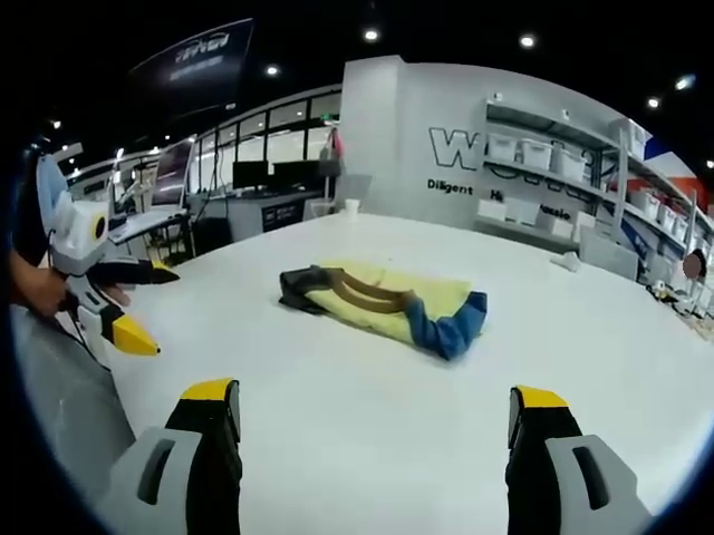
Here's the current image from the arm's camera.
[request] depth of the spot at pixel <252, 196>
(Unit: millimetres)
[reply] 2054
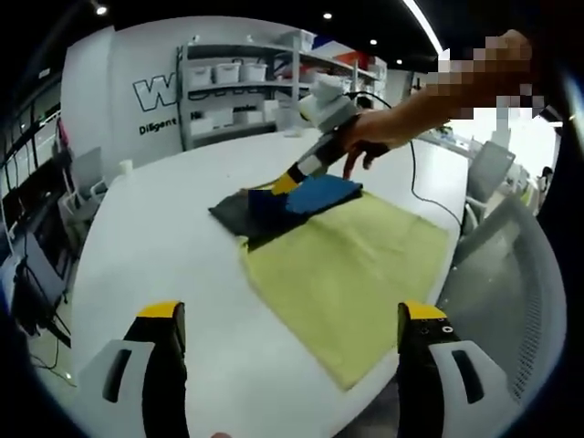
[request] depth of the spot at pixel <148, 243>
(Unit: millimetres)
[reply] 293
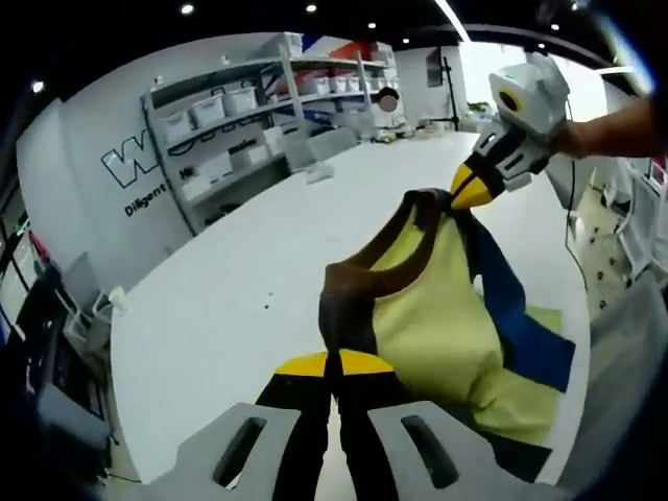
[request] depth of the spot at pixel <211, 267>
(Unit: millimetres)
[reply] 554
